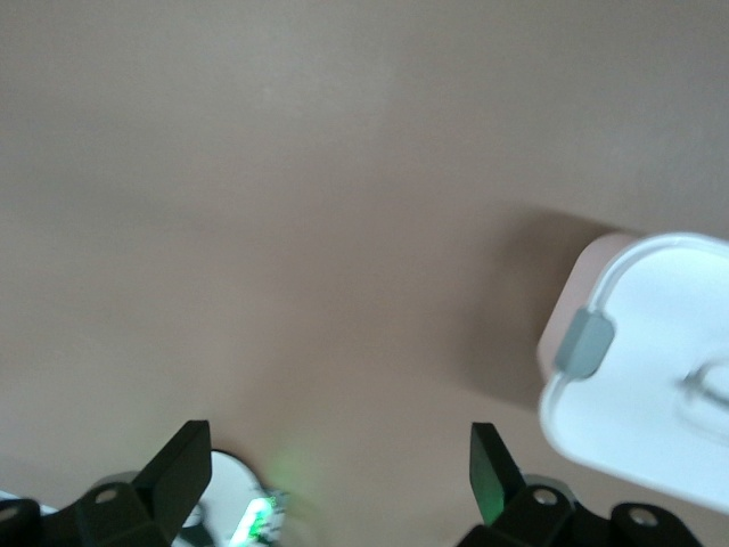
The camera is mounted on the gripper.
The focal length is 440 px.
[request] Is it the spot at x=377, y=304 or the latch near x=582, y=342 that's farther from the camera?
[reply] Farther: the spot at x=377, y=304
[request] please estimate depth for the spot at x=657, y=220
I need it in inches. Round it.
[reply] It's roughly 20 in from the lens.
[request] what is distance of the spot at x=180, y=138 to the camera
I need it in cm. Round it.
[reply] Looks like 55 cm.
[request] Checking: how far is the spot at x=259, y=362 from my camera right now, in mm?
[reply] That's 624 mm.
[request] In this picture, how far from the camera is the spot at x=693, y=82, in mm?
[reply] It's 458 mm away.
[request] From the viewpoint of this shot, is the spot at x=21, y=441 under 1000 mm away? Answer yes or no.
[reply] Yes.
